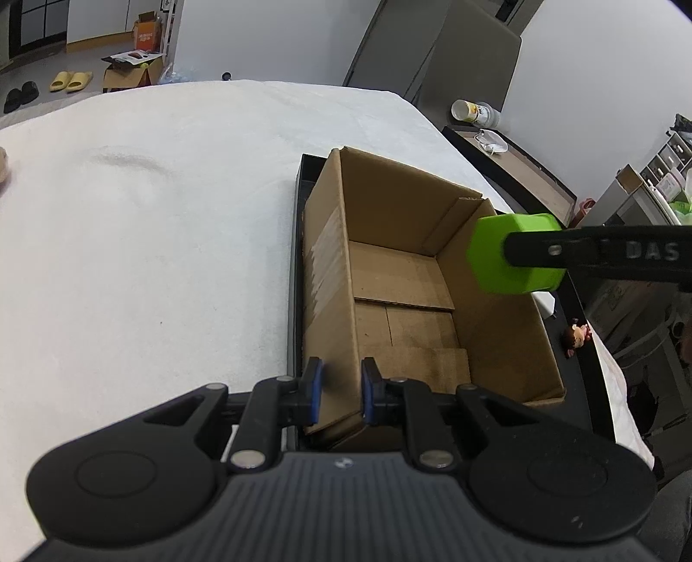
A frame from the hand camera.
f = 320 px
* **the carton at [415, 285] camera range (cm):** 29.5
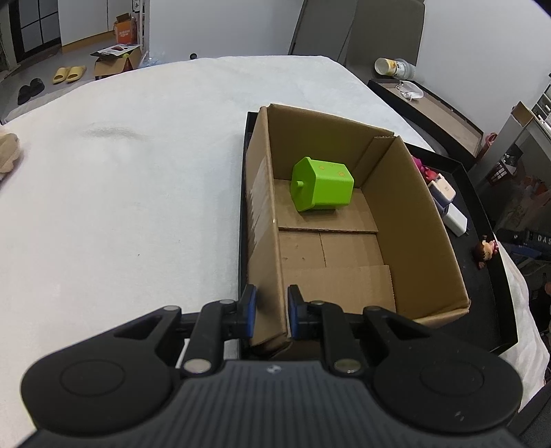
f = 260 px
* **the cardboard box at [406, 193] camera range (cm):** 23.4
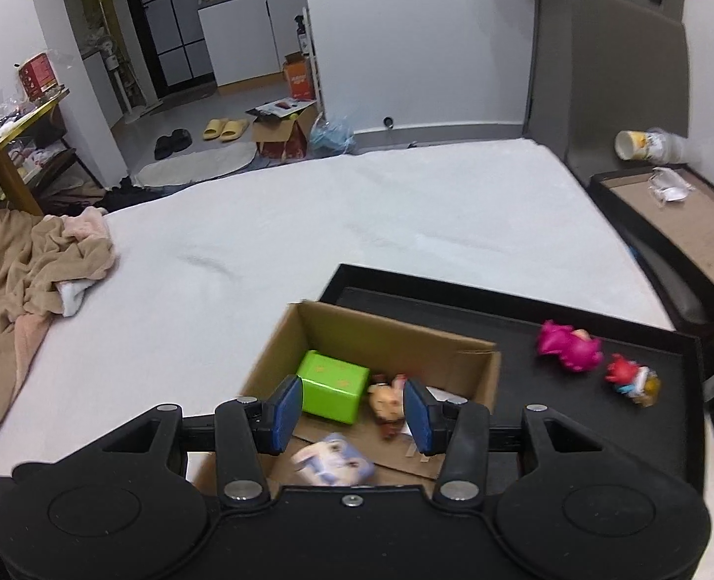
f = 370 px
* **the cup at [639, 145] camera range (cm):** 54.9
